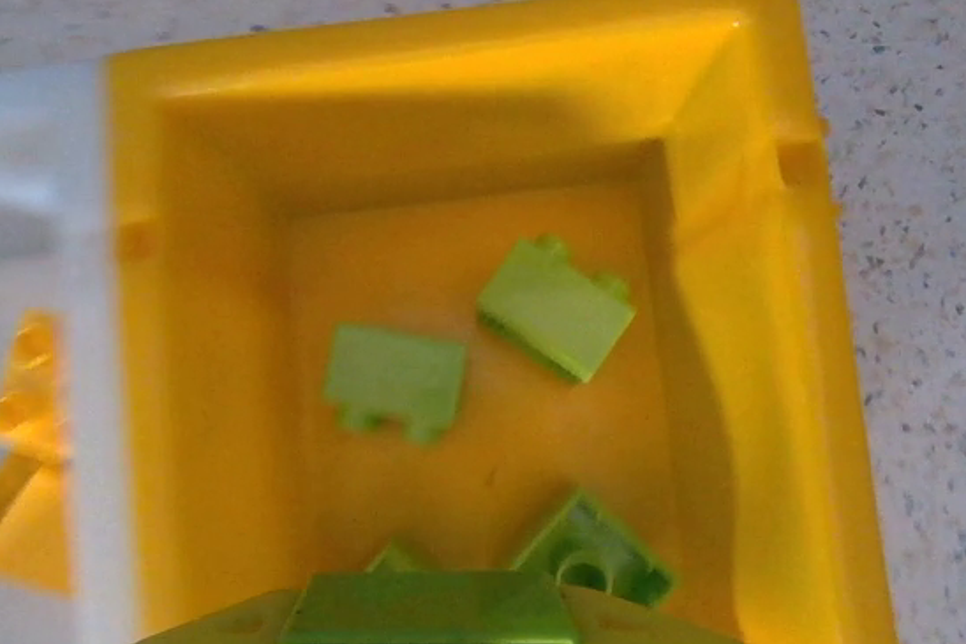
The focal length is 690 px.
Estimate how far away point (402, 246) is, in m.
0.19
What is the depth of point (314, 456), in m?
0.19
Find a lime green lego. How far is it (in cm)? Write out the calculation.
Position in the image: (566, 318)
Opposite edges: (500, 266), (615, 342)
Size in the image = √((615 - 500)² + (342 - 266)²) = 138 px
Actual size ≈ 3.1 cm
Depth = focal length × actual size / size in the image = 690 × 3.1 / 138 = 15.5 cm
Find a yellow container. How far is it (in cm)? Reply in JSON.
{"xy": [316, 179], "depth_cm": 16.2}
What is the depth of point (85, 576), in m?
0.12
